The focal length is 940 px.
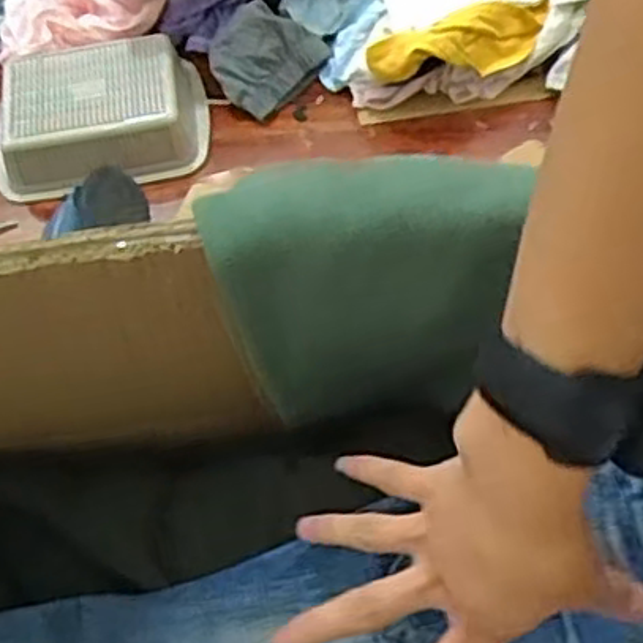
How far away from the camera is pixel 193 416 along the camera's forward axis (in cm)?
60.3

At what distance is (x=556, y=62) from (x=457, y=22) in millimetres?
133

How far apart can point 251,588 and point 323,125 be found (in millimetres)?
766

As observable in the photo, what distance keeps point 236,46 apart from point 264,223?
76.0 cm

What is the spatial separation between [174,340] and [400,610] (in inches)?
7.70

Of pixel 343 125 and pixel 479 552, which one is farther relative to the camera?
pixel 343 125

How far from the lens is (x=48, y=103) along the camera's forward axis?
1108mm

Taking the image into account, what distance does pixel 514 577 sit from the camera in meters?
0.371

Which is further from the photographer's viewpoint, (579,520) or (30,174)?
(30,174)

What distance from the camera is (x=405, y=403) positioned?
562 millimetres

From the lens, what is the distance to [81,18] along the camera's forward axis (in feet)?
3.930

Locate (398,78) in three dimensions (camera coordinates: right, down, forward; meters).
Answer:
(0.092, -0.290, 1.110)

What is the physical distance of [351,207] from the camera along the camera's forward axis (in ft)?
1.418

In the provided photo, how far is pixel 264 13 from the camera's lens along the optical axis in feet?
3.699

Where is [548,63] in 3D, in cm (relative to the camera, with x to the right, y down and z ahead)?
(27.6, -31.3, 113.9)

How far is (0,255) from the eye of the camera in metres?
0.421

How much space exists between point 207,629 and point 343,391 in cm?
15.1

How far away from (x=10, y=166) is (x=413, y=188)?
783 millimetres

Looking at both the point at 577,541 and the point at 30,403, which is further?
the point at 30,403

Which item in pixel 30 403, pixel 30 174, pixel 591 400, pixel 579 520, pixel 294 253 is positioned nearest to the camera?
pixel 591 400

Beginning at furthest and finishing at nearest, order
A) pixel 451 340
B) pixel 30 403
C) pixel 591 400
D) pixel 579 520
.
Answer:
pixel 30 403
pixel 451 340
pixel 579 520
pixel 591 400

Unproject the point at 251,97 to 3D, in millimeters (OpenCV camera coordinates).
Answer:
(-86, -278, 1149)

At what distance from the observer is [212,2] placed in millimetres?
1196
